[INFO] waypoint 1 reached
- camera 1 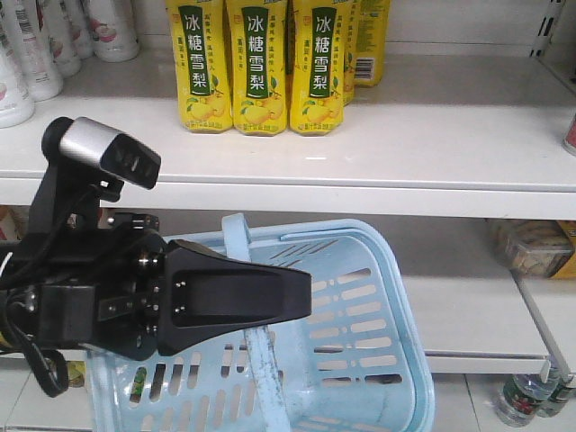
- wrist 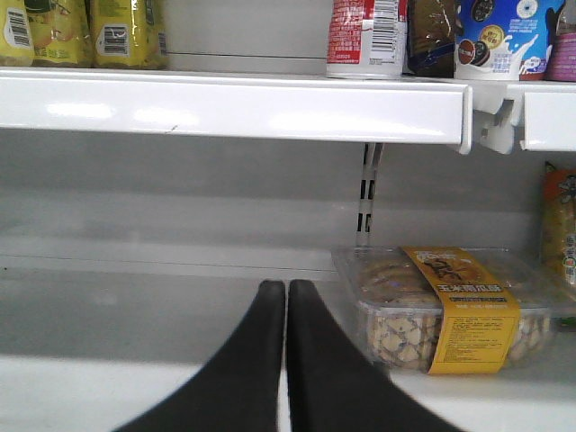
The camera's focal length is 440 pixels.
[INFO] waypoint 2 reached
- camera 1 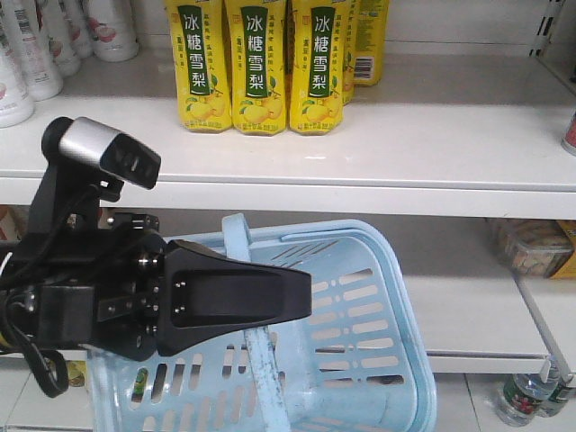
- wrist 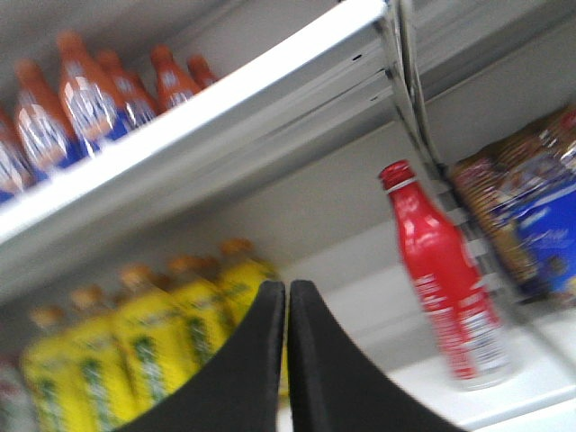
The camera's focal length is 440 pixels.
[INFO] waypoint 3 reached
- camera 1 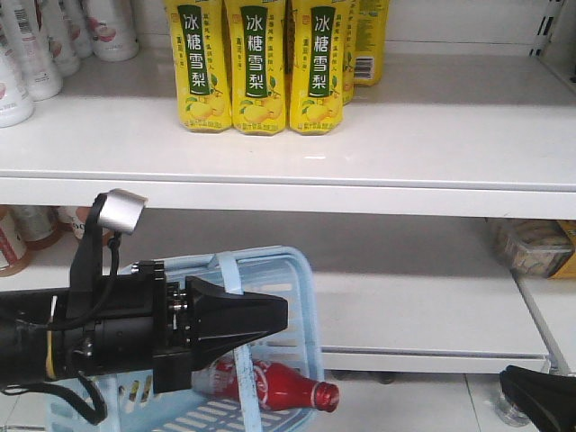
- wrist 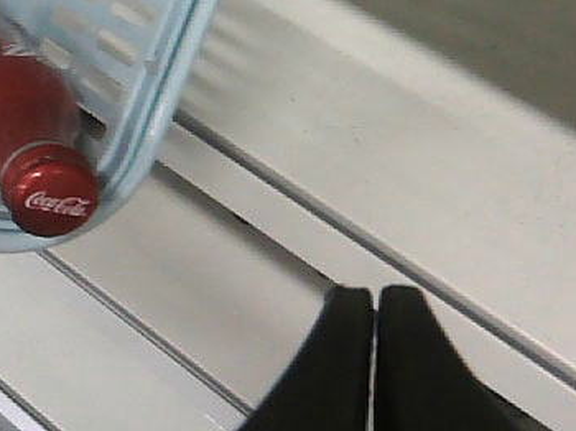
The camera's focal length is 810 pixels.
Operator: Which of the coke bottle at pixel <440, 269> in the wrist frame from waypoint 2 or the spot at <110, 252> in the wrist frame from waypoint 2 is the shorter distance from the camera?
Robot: the coke bottle at pixel <440, 269> in the wrist frame from waypoint 2
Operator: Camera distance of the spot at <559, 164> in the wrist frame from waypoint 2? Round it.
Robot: 50 centimetres
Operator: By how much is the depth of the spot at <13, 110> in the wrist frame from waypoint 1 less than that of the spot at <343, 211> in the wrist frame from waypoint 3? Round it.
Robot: 17 centimetres
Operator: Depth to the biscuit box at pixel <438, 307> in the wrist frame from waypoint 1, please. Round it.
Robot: 41 centimetres
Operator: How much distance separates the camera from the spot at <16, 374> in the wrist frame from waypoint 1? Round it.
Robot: 44 centimetres
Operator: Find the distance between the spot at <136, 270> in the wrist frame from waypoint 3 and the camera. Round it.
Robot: 73 centimetres
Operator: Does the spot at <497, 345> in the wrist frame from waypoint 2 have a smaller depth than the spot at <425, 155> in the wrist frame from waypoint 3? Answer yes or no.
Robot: yes
